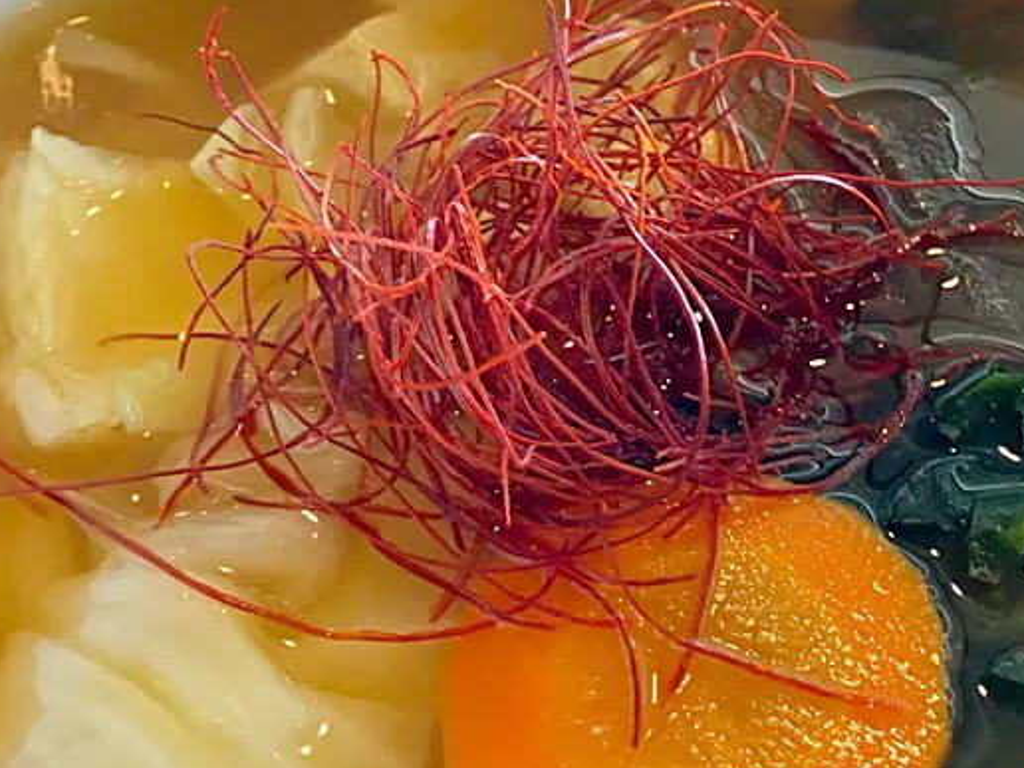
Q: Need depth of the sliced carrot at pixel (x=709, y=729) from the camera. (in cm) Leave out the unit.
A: 20.7
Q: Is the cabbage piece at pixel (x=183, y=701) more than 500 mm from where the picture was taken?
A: nope
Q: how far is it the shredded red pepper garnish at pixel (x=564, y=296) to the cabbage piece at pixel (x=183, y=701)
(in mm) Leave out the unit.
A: 51
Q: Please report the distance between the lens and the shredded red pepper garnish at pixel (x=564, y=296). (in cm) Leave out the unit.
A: 23.8
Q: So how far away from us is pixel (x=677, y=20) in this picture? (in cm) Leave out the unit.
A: 25.5
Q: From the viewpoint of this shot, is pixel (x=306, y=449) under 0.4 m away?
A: yep
